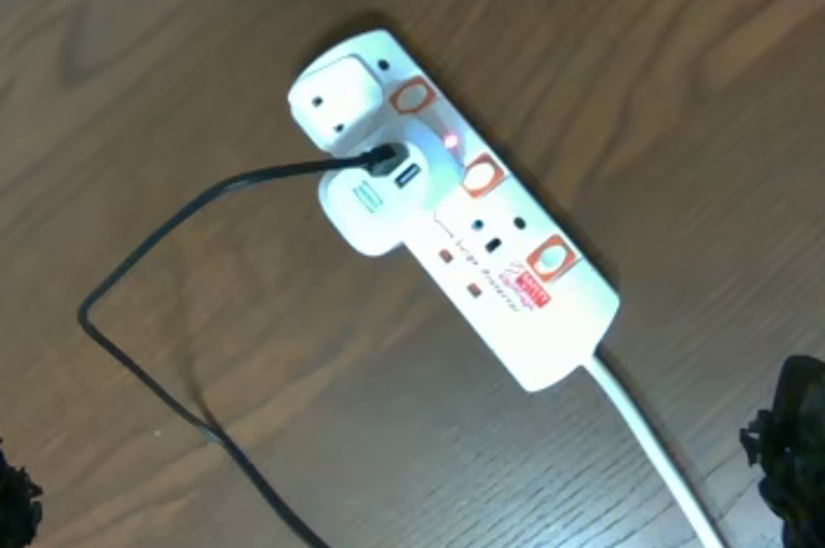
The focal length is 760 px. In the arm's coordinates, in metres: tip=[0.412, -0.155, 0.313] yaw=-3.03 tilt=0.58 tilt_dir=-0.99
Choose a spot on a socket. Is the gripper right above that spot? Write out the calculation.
Socket: at (519, 279)
Going straight down, the gripper lands at: (531, 286)
Error right in the picture ≈ -0.007 m
Error up in the picture ≈ 0.004 m
Picture right, in the arm's axes = (cos(yaw), sin(yaw)) = (cos(-3.03), sin(-3.03)) = (-0.994, -0.111)
Picture up, in the arm's axes = (-sin(yaw), cos(yaw)) = (0.111, -0.994)
Move = error right * picture right + error up * picture up = -0.007 * (-0.994, -0.111) + 0.004 * (0.111, -0.994) = (0.007, -0.003) m
Goal = tip + move = (0.412, -0.155) + (0.007, -0.003) = (0.419, -0.158) m
Length of the move = sqrt(0.007^2 + (-0.003)^2) = 0.008 m
Lined up (within 0.02 m)? 0.008 < 0.02, so yes
